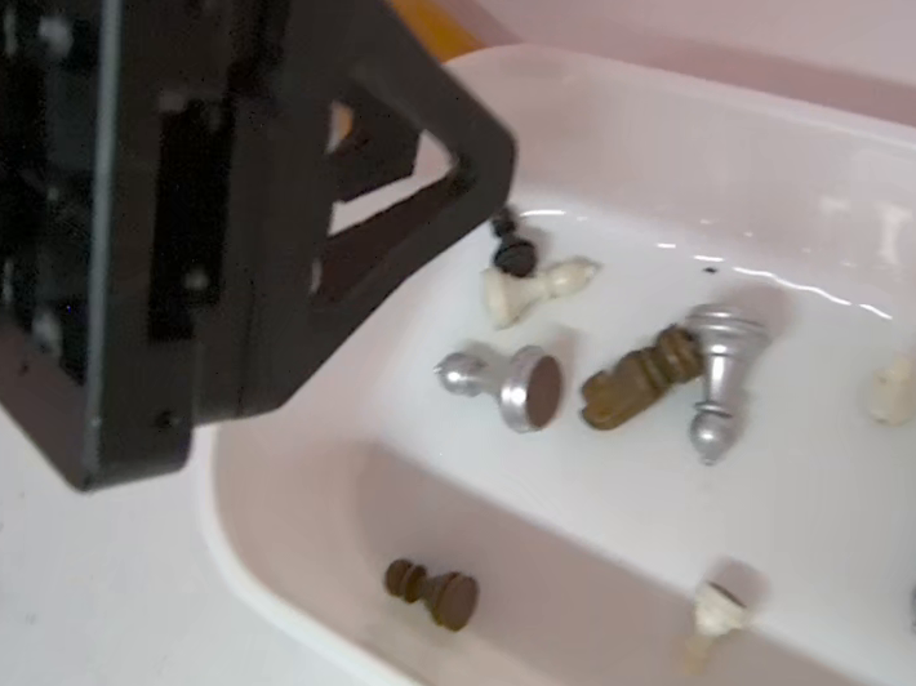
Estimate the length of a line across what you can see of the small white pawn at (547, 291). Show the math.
Real size ≈ 3.4 cm
Endpoints: (484, 300), (584, 287)
Apparent size = √((584 − 484)² + (300 − 287)²) = 101 px
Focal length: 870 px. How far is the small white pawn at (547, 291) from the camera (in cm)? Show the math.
Depth = focal length × real size ÷ apparent size = 870 × 3.4 ÷ 101 = 29.3 cm
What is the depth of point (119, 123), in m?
0.100
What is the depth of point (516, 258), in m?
0.298
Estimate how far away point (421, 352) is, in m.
0.303
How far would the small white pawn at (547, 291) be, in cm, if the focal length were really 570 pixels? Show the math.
Depth = focal length × real size ÷ apparent size = 570 × 3.4 ÷ 101 = 19.2 cm
